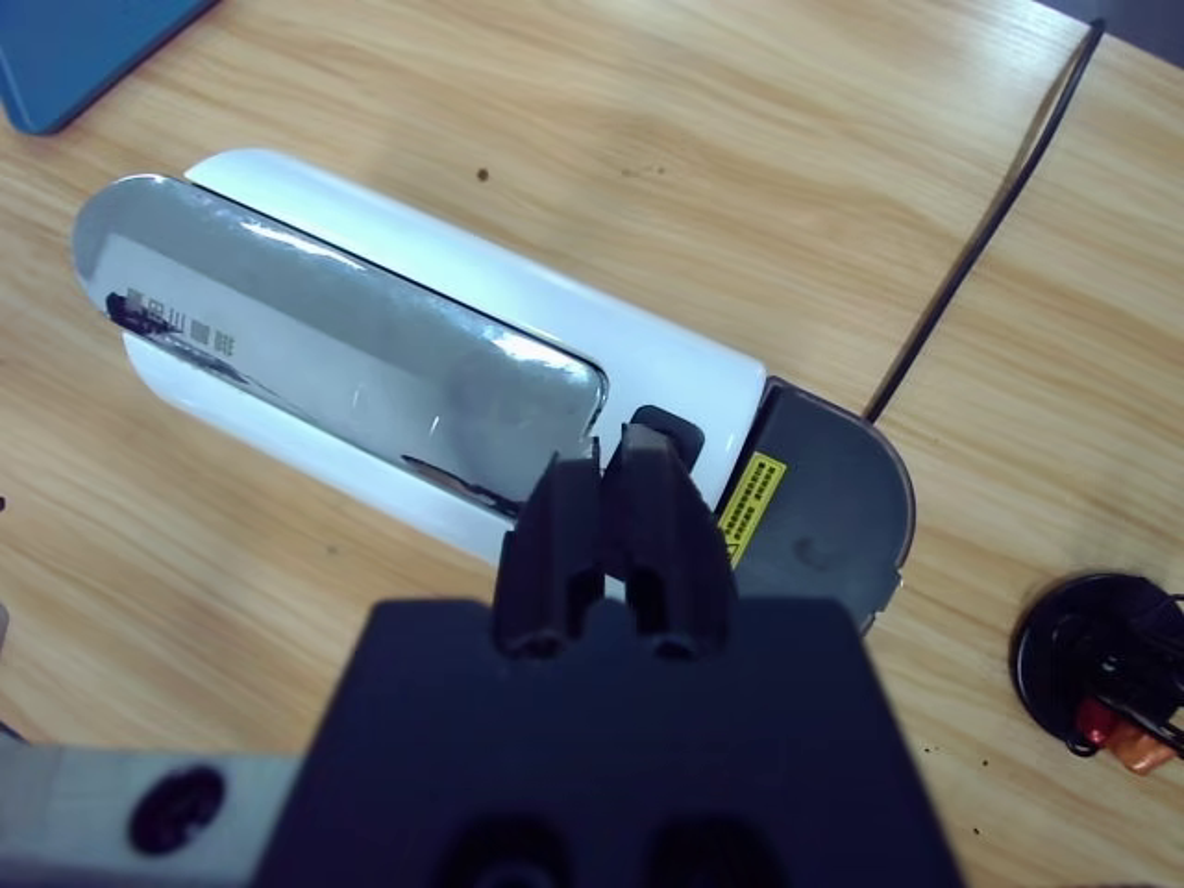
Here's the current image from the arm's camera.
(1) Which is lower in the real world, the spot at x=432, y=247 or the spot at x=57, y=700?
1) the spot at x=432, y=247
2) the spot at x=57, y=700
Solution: 2
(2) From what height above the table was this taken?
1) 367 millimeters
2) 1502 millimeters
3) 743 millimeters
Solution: 1
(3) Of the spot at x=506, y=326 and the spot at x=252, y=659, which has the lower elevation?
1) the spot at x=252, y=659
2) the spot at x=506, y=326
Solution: 1
